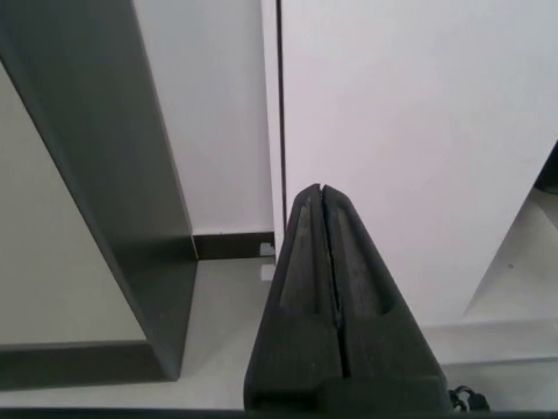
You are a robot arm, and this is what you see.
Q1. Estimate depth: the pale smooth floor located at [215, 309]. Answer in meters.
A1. 0.705

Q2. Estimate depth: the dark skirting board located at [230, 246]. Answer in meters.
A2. 0.772

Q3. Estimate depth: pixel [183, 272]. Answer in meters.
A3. 0.667

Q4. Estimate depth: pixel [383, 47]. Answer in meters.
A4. 0.271

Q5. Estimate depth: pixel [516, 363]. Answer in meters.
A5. 0.615

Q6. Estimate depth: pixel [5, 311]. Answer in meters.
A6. 0.457

